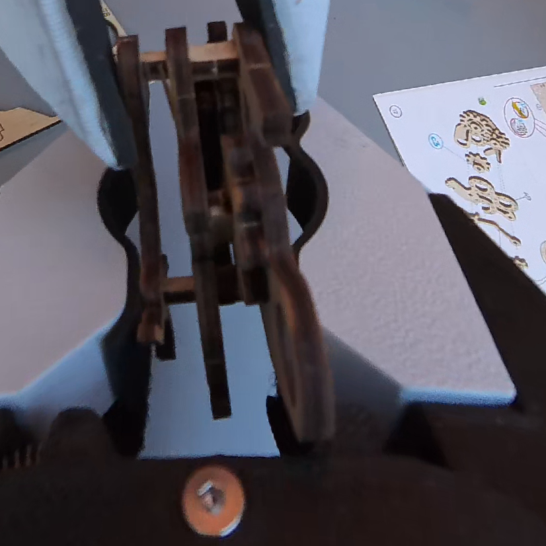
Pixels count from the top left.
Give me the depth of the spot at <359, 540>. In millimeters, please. approximately 57 mm
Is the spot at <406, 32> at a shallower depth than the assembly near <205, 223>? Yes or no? no
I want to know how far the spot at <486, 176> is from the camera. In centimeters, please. approximately 25.7 cm
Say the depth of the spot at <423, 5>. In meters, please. approximately 0.269 m
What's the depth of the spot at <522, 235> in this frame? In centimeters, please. approximately 25.5 cm
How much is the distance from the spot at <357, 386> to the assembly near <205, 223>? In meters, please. approximately 0.028 m
